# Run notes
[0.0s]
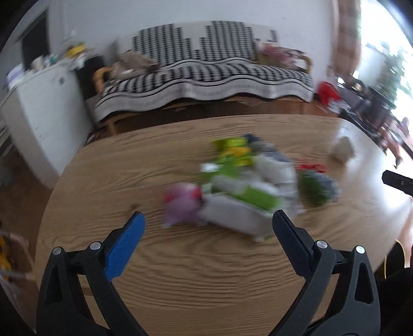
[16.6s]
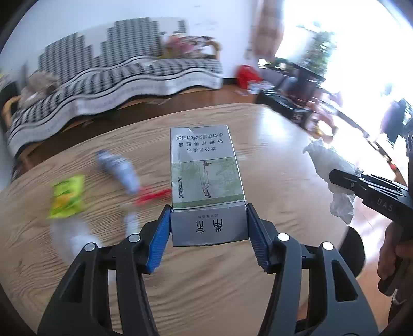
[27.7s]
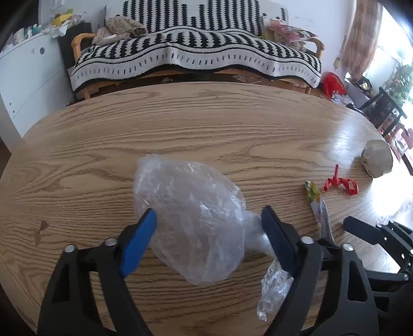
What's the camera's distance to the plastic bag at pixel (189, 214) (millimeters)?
106
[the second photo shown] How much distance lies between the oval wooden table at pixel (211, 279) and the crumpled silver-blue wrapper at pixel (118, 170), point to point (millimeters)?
238
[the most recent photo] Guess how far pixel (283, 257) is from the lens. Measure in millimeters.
69
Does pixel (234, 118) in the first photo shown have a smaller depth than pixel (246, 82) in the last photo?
Yes.
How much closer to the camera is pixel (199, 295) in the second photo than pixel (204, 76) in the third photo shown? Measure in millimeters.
1068
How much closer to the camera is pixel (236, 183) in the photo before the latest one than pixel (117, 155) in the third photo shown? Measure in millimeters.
47
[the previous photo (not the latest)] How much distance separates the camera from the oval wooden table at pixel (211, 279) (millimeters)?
176
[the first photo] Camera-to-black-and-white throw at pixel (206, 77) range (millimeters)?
885
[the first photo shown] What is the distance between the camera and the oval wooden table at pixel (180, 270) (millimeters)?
189
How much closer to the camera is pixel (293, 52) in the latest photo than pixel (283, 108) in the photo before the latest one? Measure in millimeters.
402
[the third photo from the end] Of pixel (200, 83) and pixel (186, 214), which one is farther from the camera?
pixel (200, 83)
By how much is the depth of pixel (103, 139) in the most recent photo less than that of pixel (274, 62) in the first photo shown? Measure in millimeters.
901
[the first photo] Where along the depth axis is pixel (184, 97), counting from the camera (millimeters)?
917
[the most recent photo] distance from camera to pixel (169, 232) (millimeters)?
105
